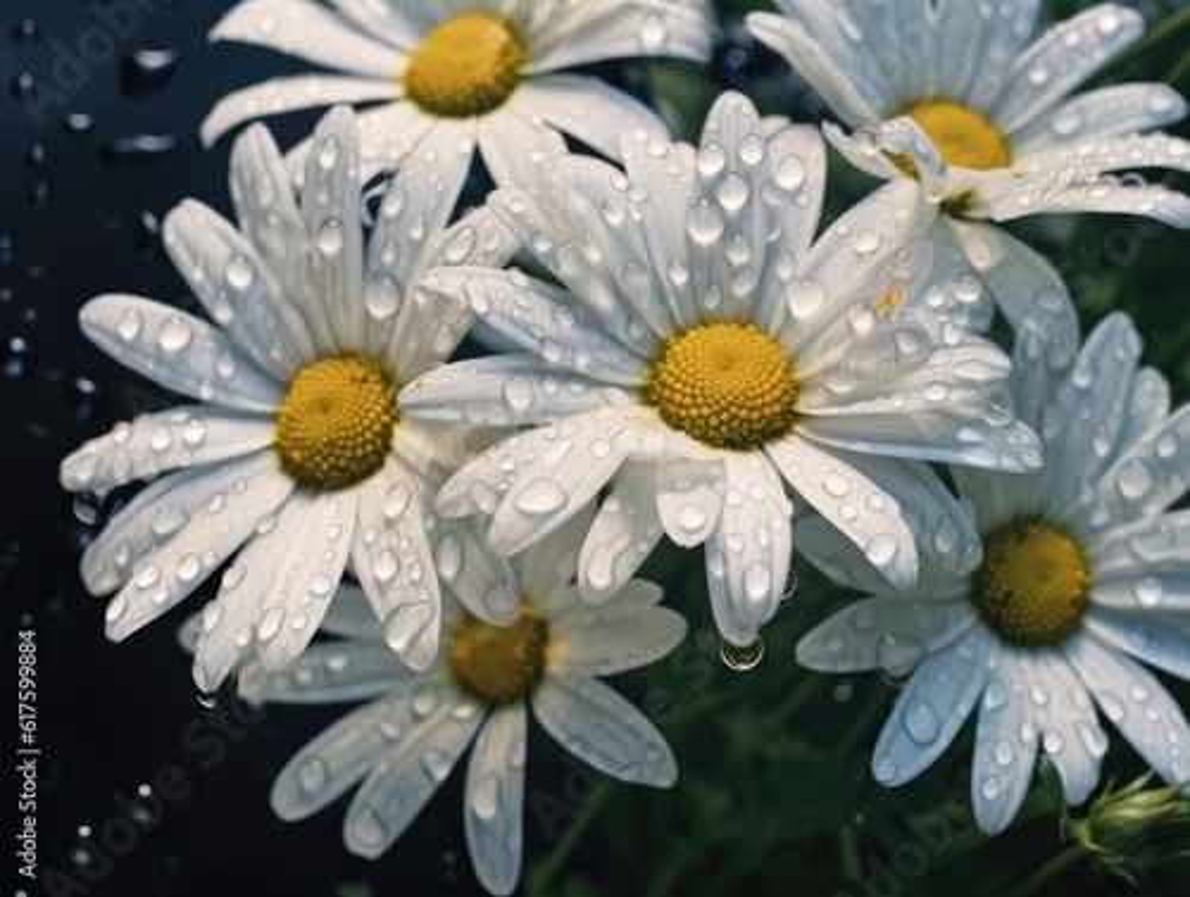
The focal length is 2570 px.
How far off is the white petal at (336, 231) from the yellow pollen disc at (724, 386)?
0.038 m

Am I right that the white daisy flower at (717, 369) is closer to the camera than the point at (48, 724), or not? (Y/N)
Y

How far into the scene is the yellow pollen disc at (724, 386), counting from the camera?
0.216 m

Depth-wise, how much farther is the point at (46, 134) than the white petal at (336, 231)?
0.041 m

distance from the point at (46, 134) to the white daisy flower at (717, 369)?
0.087 m

I want to know how far the point at (291, 277) is from the camera.
0.231 m

i need the depth for the point at (267, 293)
0.232 m

